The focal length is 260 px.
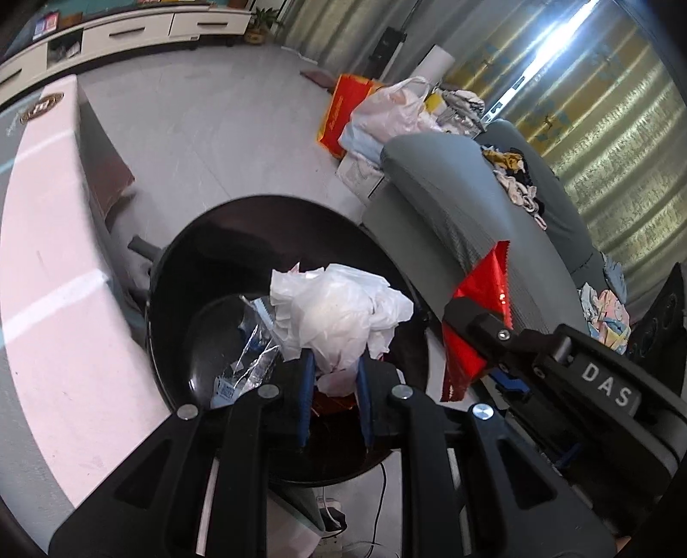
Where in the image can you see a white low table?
[47, 266]

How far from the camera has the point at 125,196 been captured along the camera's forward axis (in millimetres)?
554

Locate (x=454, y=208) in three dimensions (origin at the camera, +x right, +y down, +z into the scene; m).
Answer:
(0.257, -0.147, 0.508)

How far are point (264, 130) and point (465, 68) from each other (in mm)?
1330

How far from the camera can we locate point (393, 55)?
119.0 centimetres

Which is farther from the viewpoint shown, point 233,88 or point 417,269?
point 233,88

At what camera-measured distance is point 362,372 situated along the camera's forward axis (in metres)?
0.09

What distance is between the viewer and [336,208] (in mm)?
902

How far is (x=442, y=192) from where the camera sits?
514 mm

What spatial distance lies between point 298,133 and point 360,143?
363 millimetres

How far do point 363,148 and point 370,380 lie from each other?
0.91 m

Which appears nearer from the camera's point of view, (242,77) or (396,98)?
(396,98)

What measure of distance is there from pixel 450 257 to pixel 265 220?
1.683 feet

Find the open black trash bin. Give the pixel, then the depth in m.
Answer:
(180, 275), 0.176 m

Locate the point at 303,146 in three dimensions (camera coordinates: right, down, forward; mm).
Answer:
(-127, -550, 1010)

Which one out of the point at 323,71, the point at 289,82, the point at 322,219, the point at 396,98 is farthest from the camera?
the point at 323,71

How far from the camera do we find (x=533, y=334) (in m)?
0.08

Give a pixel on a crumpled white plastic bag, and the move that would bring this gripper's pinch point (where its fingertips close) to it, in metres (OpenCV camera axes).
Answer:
(339, 313), offset (0.003, -0.019, -0.019)

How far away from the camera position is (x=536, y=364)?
0.245 ft

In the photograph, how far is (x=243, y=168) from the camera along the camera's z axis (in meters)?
0.80
